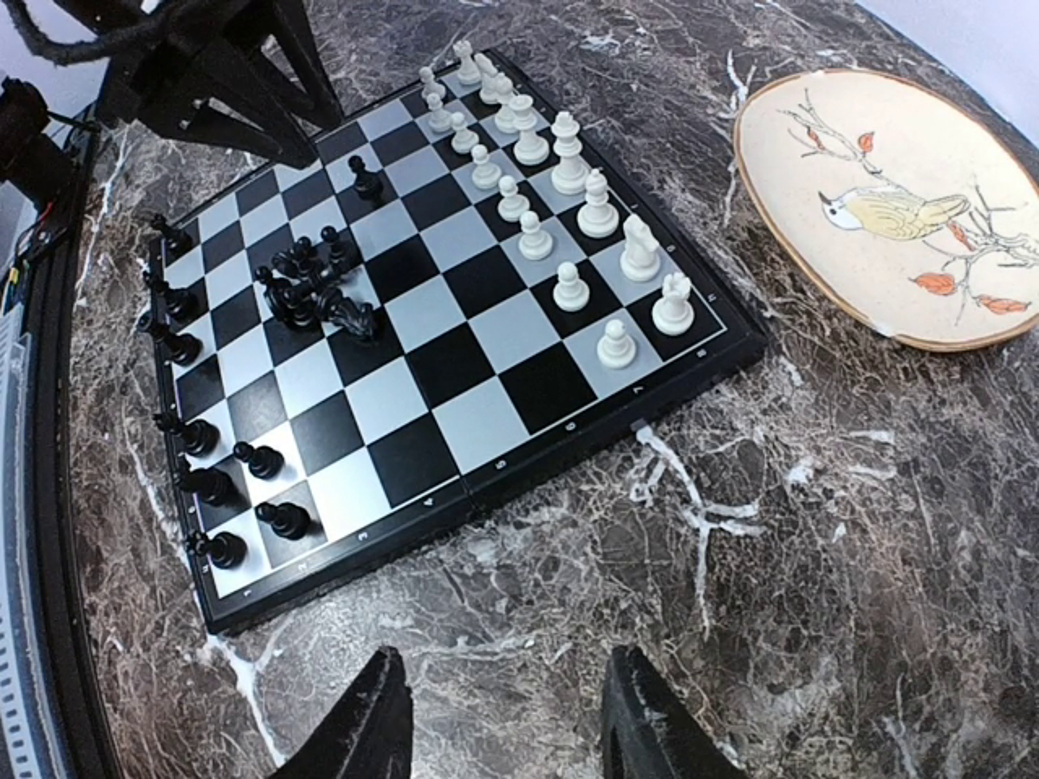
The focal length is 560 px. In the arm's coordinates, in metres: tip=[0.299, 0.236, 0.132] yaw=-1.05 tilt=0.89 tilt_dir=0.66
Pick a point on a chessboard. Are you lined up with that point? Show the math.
Chessboard: at (406, 434)
Spot straight below the gripper: (561, 649)
Offset right in the picture ≈ -0.062 m
Offset up in the picture ≈ 0.090 m
Picture right, in the arm's axes = (cos(yaw), sin(yaw)) = (cos(-1.05), sin(-1.05)) = (0.498, -0.867)
Picture up, in the arm's axes = (-sin(yaw), cos(yaw)) = (0.867, 0.498)
Move = offset right × picture right + offset up × picture up = -0.062 × (0.498, -0.867) + 0.090 × (0.867, 0.498) = (0.047, 0.099) m
New position = tip + move = (0.299, 0.236) + (0.047, 0.099) = (0.346, 0.335) m
Distance to move = √(0.047² + 0.099²) = 0.110 m
Lined up (within 0.02 m)? 0.110 ≥ 0.02, so no
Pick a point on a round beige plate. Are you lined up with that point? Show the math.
Round beige plate: at (906, 211)
Spot straight below the gripper: (561, 649)
Offset right in the picture ≈ 0.202 m
Offset up in the picture ≈ 0.194 m
Picture right, in the arm's axes = (cos(yaw), sin(yaw)) = (cos(-1.05), sin(-1.05)) = (0.498, -0.867)
Picture up, in the arm's axes = (-sin(yaw), cos(yaw)) = (0.867, 0.498)
Move = offset right × picture right + offset up × picture up = 0.202 × (0.498, -0.867) + 0.194 × (0.867, 0.498) = (0.269, -0.079) m
New position = tip + move = (0.299, 0.236) + (0.269, -0.079) = (0.568, 0.157) m
Distance to move = √(0.269² + (-0.079)²) = 0.280 m
Lined up (within 0.02 m)? 0.280 ≥ 0.02, so no
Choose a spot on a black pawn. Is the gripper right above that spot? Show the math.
Black pawn: at (265, 461)
Spot straight below the gripper: (561, 649)
Offset right in the picture ≈ -0.129 m
Offset up in the picture ≈ 0.077 m
Picture right, in the arm's axes = (cos(yaw), sin(yaw)) = (cos(-1.05), sin(-1.05)) = (0.498, -0.867)
Picture up, in the arm's axes = (-sin(yaw), cos(yaw)) = (0.867, 0.498)
Move = offset right × picture right + offset up × picture up = -0.129 × (0.498, -0.867) + 0.077 × (0.867, 0.498) = (0.003, 0.150) m
New position = tip + move = (0.299, 0.236) + (0.003, 0.150) = (0.302, 0.386) m
Distance to move = √(0.003² + 0.150²) = 0.150 m
Lined up (within 0.02 m)? 0.150 ≥ 0.02, so no
